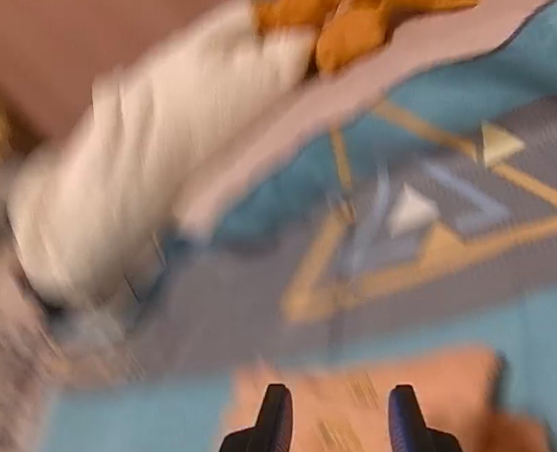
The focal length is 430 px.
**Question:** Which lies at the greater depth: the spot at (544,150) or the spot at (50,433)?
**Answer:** spot at (50,433)

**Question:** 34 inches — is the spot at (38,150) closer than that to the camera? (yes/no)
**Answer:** No.

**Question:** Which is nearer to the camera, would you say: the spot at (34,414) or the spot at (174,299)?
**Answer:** spot at (174,299)

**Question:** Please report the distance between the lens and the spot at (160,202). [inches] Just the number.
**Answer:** 19.2

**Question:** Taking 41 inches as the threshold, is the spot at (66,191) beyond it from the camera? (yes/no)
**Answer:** No.

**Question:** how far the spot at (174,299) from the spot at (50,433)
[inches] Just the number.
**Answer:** 16.1

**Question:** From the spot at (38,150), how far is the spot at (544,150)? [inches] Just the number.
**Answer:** 67.5

